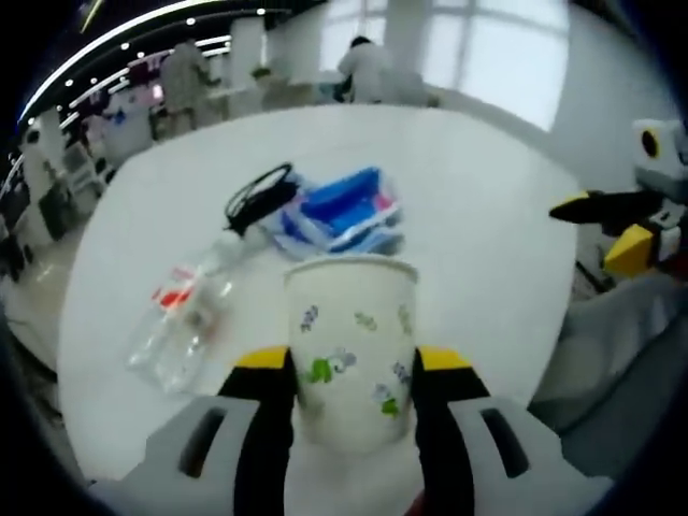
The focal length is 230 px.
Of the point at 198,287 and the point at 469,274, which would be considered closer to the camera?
the point at 198,287

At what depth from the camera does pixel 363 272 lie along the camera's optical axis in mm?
91

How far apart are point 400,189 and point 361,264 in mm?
332

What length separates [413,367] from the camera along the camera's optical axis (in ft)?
0.305

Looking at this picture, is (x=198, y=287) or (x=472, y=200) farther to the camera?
(x=472, y=200)

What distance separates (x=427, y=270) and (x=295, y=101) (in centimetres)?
313.7

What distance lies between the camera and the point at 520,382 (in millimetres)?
160

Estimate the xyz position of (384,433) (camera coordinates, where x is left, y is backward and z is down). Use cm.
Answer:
(-1.4, -7.6, 7.7)

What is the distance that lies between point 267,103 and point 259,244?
8.241 ft

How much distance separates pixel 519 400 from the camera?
146 millimetres

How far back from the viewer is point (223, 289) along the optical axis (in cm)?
21.1

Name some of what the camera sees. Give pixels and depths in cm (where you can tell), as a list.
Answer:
- black cable [254,196]
- clear plastic bottle [181,323]
- paper cup [350,360]: 8.1 cm
- blue packet [334,210]: 27.5 cm

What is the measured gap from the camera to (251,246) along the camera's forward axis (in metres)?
0.263

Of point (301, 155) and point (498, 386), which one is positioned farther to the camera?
point (301, 155)

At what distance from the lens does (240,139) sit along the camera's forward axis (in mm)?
562

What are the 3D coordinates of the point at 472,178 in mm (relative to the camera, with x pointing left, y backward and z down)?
(-294, -482, -183)

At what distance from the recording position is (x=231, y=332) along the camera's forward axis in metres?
0.184

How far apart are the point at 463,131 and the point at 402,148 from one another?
25.70 inches
